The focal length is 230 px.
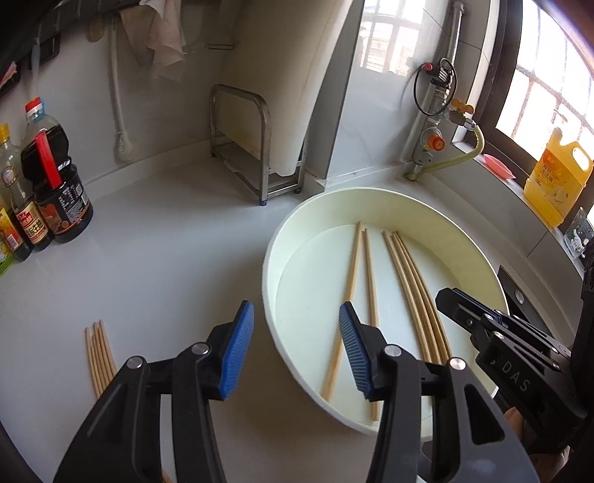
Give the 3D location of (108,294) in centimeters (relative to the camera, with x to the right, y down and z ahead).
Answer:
(-24.4, 5.9, 21.7)

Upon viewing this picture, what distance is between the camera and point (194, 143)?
415 millimetres

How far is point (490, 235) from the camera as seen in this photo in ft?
1.286

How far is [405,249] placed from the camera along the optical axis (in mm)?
292

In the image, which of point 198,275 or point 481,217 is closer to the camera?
point 198,275

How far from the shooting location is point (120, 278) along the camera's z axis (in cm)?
23.6

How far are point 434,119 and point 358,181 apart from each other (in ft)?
0.794

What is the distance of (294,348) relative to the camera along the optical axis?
0.195 metres

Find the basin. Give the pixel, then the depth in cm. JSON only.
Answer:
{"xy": [286, 230], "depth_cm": 22.3}

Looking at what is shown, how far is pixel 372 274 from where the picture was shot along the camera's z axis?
256 millimetres

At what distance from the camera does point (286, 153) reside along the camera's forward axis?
0.893 ft

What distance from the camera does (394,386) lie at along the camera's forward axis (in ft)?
0.189

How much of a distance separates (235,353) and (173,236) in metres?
0.268

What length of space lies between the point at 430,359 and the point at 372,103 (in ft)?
1.189

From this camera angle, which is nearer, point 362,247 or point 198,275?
point 198,275

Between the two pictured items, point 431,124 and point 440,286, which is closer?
point 440,286

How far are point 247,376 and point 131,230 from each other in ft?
0.921

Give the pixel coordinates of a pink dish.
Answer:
[498,167]

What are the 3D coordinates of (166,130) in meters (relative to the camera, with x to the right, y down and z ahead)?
(-0.260, -0.239, 0.356)

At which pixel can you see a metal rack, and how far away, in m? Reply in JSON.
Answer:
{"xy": [260, 149], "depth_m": 0.288}

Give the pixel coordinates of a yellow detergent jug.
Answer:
(557, 175)
